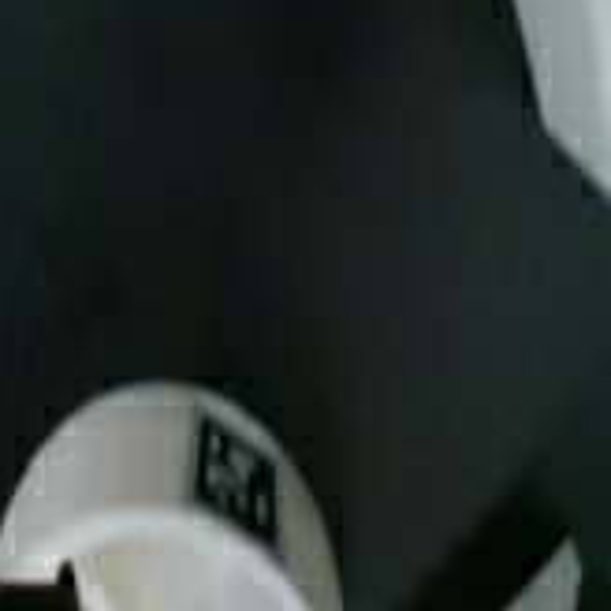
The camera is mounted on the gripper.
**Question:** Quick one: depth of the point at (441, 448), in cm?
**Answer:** about 15.8 cm

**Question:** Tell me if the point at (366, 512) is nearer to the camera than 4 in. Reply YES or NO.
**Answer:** NO

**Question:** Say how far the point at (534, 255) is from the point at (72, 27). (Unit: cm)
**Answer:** about 11.3 cm

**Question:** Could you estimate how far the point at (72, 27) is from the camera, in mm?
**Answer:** about 128 mm

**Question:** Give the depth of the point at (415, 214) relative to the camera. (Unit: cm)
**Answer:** about 14.3 cm

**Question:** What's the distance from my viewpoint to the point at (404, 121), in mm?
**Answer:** about 137 mm

